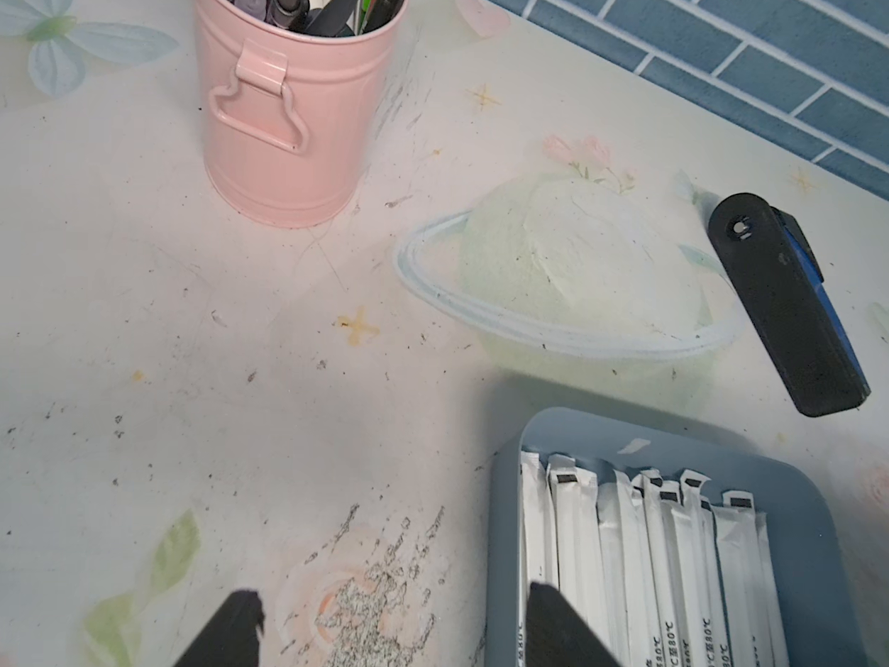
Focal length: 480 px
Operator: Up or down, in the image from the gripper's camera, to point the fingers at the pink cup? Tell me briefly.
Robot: Up, as the camera sees it.
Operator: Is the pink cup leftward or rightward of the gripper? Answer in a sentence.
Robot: For the pink cup, it's left.
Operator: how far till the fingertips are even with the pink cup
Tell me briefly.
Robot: Still 15.3cm.
